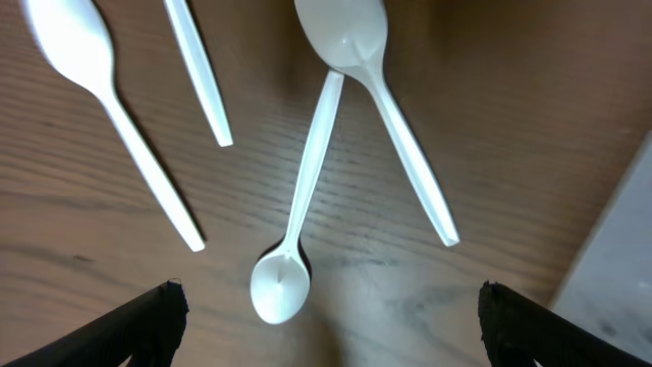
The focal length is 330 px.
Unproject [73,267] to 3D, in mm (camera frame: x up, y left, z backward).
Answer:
(-57, 174, -223)

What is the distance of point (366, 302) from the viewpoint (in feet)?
0.699

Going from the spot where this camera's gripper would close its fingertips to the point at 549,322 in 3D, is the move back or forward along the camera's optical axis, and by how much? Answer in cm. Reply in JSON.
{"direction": "back", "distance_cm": 2.8}

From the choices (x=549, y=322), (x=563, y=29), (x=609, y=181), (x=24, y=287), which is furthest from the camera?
(x=24, y=287)

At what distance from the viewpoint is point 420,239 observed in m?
0.194

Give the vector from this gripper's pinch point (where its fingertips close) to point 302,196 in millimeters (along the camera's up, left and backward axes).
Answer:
(27, 14, -95)

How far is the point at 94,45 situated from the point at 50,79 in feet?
0.120

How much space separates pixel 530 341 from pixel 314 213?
134 mm

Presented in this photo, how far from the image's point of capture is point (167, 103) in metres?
0.177

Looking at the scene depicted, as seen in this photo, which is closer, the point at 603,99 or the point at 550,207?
the point at 603,99

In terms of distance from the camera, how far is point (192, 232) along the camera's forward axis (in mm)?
202

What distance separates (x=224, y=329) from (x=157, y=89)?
16.4 cm

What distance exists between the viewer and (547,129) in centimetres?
16.6

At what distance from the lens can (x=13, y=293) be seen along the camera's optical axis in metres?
0.236

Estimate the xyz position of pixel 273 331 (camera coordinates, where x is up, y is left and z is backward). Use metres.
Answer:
(-0.102, 0.038, -0.229)

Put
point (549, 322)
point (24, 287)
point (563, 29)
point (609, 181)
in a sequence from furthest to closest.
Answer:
1. point (24, 287)
2. point (609, 181)
3. point (563, 29)
4. point (549, 322)

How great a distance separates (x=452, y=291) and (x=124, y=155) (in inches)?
8.38

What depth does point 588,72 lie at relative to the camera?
6.13 inches

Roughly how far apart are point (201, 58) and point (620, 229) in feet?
0.792

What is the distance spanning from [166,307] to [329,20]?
13.5 centimetres

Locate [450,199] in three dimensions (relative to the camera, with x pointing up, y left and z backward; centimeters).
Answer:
(-0.9, -6.8, -18.4)

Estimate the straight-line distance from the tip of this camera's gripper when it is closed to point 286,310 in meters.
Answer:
0.133

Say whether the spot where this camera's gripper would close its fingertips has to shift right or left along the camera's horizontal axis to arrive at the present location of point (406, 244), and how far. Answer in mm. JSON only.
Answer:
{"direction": "right", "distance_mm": 47}

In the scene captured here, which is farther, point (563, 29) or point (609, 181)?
point (609, 181)

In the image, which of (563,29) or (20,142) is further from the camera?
(20,142)

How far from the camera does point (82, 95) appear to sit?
0.180 metres

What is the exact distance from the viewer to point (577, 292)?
19.5cm
